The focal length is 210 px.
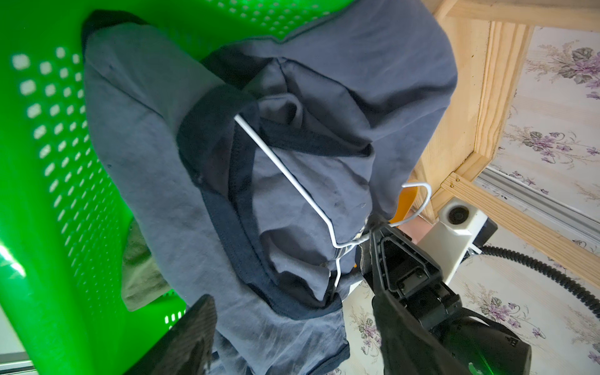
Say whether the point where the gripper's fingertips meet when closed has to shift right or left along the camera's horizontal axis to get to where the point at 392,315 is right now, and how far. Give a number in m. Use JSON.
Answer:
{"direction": "right", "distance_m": 0.036}

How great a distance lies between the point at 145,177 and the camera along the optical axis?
11.3 centimetres

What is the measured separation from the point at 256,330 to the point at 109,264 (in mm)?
122

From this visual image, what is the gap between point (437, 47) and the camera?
5.25 inches

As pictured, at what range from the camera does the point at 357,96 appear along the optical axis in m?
0.16

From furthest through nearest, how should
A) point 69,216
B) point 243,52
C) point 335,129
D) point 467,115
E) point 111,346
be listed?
point 467,115
point 111,346
point 335,129
point 243,52
point 69,216

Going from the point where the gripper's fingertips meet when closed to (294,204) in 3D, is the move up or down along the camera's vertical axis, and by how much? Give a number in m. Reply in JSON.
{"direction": "up", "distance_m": 0.036}

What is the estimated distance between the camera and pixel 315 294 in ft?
0.65

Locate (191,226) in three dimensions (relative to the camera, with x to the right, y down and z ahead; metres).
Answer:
(-0.063, 0.023, 0.126)

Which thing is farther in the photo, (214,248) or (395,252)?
(395,252)

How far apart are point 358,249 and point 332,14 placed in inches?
7.43

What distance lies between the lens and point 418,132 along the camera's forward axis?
18.3 centimetres

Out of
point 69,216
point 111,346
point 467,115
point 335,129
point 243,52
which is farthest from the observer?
point 467,115

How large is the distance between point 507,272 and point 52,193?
37.35 inches

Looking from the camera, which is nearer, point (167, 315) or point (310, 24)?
point (310, 24)

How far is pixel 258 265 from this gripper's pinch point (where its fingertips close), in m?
0.06

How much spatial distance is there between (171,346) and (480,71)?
0.53 metres

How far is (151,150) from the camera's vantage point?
108 mm

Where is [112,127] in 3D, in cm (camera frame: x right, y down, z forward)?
(-9.1, -2.6, 10.3)

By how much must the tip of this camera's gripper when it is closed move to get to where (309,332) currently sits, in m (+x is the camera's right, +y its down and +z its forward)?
(0.013, 0.089, 0.117)

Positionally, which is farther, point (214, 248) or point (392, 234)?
point (392, 234)

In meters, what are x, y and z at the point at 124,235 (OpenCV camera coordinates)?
(-0.149, 0.041, 0.182)

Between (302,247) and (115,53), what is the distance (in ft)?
0.54

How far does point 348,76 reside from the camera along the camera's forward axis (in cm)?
14.2

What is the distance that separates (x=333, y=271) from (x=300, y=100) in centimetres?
15.6

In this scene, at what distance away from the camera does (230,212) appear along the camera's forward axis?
0.13 metres

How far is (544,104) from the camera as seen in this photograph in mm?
442
